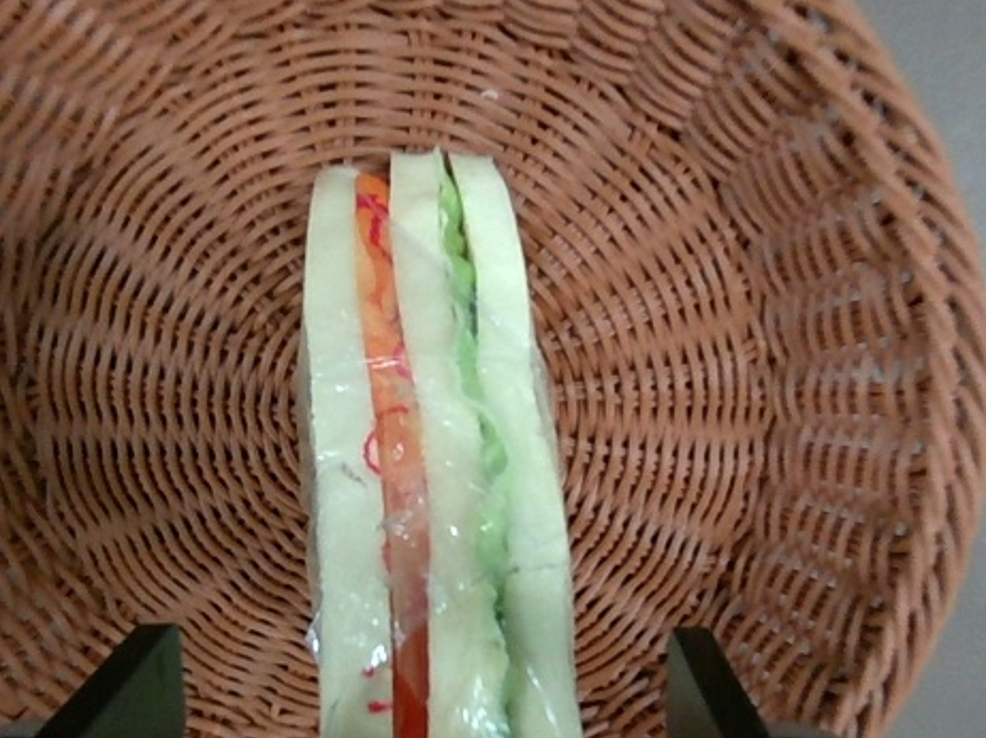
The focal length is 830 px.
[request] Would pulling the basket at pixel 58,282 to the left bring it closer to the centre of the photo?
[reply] No
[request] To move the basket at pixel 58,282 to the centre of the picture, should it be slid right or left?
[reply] Right
